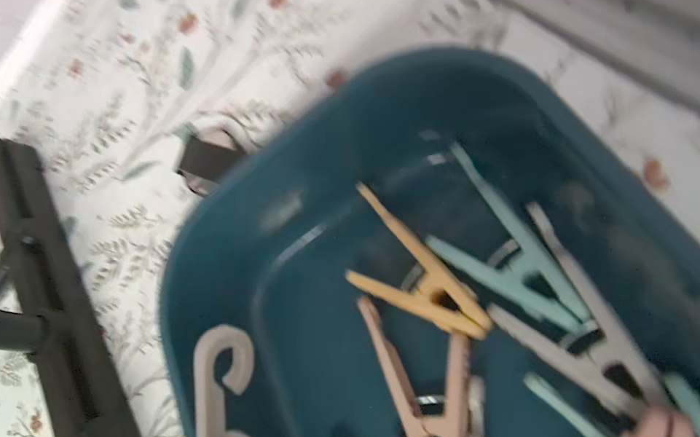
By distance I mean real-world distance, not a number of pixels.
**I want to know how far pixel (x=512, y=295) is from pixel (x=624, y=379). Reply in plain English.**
Pixel (x=512, y=295) and pixel (x=624, y=379) sit about 4.0 cm from each other.

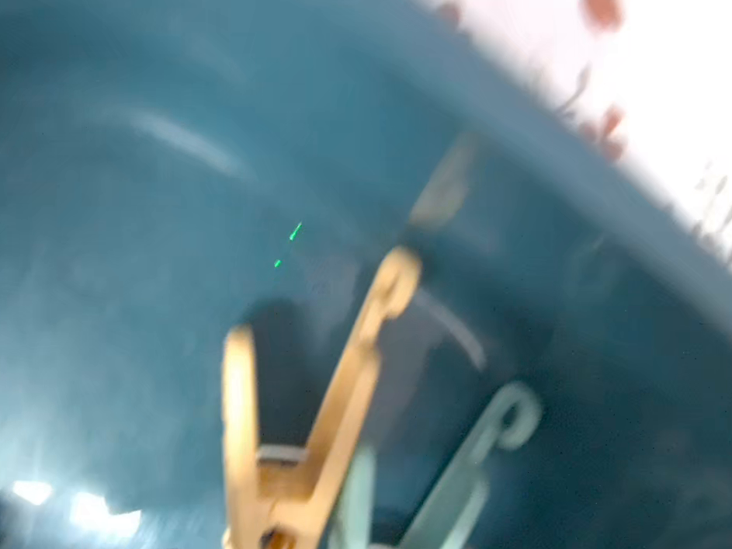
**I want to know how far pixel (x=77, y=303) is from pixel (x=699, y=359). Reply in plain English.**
Pixel (x=77, y=303) and pixel (x=699, y=359) sit about 10.1 cm from each other.

